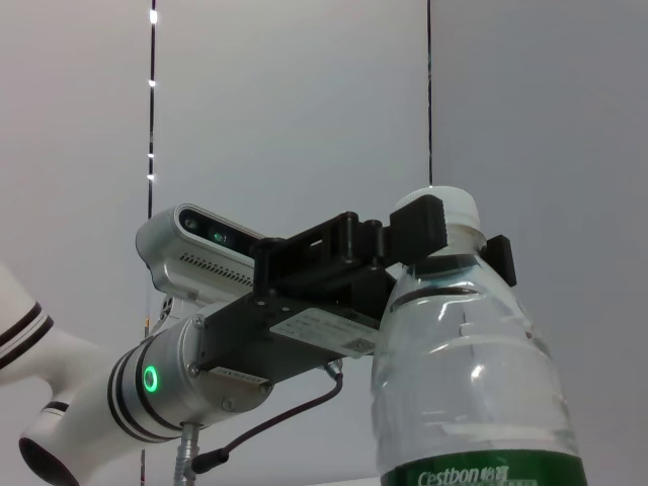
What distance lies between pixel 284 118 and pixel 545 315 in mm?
429

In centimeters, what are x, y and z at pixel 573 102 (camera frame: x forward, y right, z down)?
(66.9, 26.3, -15.3)

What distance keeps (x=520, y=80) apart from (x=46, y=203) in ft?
1.949

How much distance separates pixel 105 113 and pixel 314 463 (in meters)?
0.535

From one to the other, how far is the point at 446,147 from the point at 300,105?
21.9 centimetres

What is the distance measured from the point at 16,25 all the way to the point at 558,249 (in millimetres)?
695

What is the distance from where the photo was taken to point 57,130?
2.491ft

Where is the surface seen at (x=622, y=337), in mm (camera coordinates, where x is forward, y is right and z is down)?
(607, 286, 92)

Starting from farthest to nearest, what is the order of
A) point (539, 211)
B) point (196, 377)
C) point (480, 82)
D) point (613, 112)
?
1. point (480, 82)
2. point (539, 211)
3. point (613, 112)
4. point (196, 377)

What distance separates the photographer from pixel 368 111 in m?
0.895

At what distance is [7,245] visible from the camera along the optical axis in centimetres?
73.4

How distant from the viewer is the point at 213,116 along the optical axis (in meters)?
0.822

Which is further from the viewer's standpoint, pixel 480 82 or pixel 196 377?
pixel 480 82

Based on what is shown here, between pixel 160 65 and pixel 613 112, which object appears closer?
pixel 613 112

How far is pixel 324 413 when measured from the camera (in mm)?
848

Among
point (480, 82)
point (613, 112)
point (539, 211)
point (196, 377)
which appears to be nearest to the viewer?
point (196, 377)

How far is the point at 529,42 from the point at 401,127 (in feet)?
0.749

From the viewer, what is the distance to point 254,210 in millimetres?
832

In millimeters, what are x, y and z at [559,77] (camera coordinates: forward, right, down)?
(689, 255, -186)

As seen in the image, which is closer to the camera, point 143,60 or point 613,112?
point 613,112

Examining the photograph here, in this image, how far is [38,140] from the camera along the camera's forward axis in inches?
29.60

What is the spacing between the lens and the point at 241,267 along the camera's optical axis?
32.5 centimetres

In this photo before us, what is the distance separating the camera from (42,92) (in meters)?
0.757
